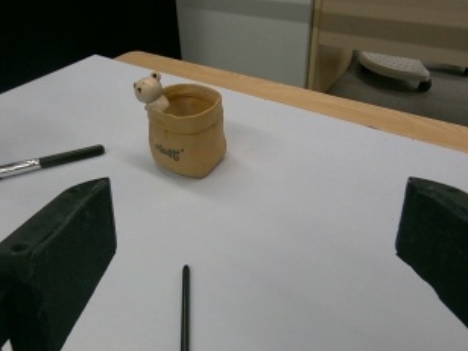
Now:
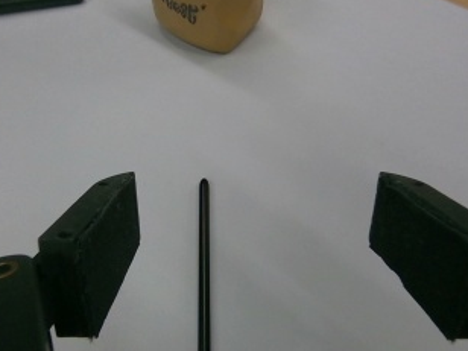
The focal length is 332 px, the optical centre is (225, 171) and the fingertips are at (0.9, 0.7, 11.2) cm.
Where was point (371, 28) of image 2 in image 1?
[309, 149]
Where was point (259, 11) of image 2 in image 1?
[223, 148]
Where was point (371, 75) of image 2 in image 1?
[311, 181]
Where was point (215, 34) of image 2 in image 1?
[192, 165]
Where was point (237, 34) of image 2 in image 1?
[209, 164]
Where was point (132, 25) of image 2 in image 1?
[138, 165]
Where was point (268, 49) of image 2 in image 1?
[234, 171]
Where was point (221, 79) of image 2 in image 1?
[200, 195]
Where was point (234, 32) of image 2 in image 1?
[206, 163]
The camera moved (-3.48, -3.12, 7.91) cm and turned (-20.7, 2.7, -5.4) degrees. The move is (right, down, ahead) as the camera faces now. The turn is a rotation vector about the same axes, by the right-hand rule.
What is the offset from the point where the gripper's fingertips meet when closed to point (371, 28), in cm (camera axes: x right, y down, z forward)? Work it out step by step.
Same point in image 1: (309, 149)
Lens distortion: small
Corrected for the turn = (309, 149) rotated by (20.7, -2.7, 5.4) degrees = (307, 29)
Shift in x = 307 - 371 = -64 px
Pixels from centre = 307 - 225 = 82 px
Depth = (focal length × move right - pixels from centre × move ahead) / shift = (332 × (-3.48) - 82 × 7.91) / (-64) = (-1155.36 - 648.62) / (-64) = -1803.98 / (-64) = 28.2 cm
Right of the camera ≈ 12.6 cm
Down from the camera ≈ -12.4 cm
Offset = (right, down, depth) - fingertips = (12.6, -12.4, 28.2) - (0.9, 0.7, 11.2) = (11.7, -13.1, 17.0) cm
Is that point where the fingertips would close? no
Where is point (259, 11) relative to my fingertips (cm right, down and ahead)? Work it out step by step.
Same point in image 1: (223, 148)
Lens distortion: small
Corrected for the turn = (223, 148) rotated by (20.7, -2.7, 5.4) degrees = (215, 18)
Shift in x = 215 - 259 = -44 px
Pixels from centre = 215 - 225 = -10 px
Depth = (focal length × move right - pixels from centre × move ahead) / shift = (332 × (-3.48) - (-10) × 7.91) / (-44) = (-1155.36 - (-79.1)) / (-44) = -1076.26 / (-44) = 24.5 cm
Right of the camera = (x - centre x) × depth / focal length = (259 - 225) × 24.5 / 332 = 2.5 cm
Down from the camera = (y - centre y) × depth / focal length = (11 - 171) × 24.5 / 332 = -11.8 cm
Offset = (right, down, depth) - fingertips = (2.5, -11.8, 24.5) - (0.9, 0.7, 11.2) = (1.6, -12.5, 13.3) cm
Is that point where the fingertips would close? no
